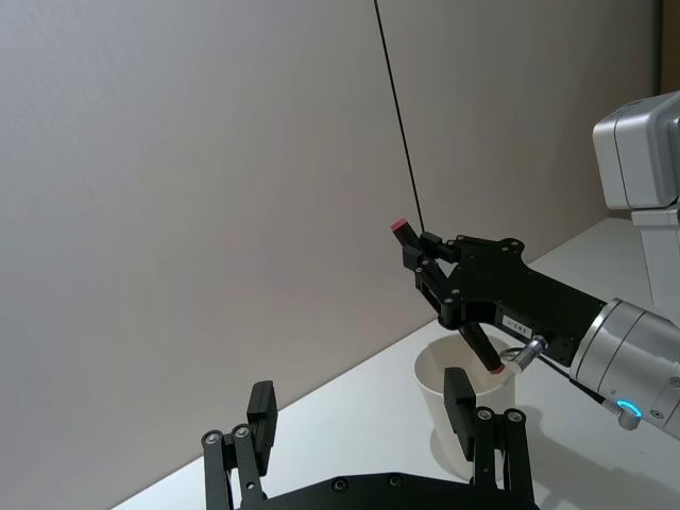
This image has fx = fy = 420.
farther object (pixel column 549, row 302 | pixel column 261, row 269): Pixel column 261, row 269
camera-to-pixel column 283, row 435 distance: 466 millimeters
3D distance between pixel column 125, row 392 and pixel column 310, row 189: 286 millimeters
